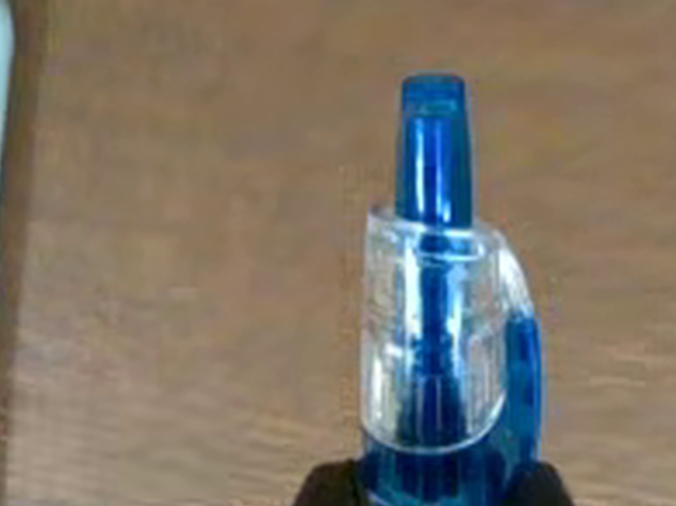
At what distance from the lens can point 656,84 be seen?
0.229m

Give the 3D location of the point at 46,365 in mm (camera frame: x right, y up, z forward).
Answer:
(-60, -23, 247)

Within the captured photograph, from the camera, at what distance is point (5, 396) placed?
0.817 ft

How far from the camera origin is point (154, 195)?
0.793 feet

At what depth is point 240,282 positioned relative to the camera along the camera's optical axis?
0.242 meters

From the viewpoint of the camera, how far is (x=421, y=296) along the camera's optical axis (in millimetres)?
84

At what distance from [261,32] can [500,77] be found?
0.168ft

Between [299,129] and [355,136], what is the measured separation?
12 millimetres

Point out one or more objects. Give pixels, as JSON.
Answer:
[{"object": "blue clear pen", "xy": [438, 334]}]

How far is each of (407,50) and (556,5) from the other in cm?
3.3

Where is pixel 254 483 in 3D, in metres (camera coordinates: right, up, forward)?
(-0.017, -0.047, 0.246)

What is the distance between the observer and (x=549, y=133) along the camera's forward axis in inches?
9.15

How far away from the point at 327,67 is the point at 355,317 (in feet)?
0.172

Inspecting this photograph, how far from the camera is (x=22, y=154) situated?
244 millimetres

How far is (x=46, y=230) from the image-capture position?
0.803 ft
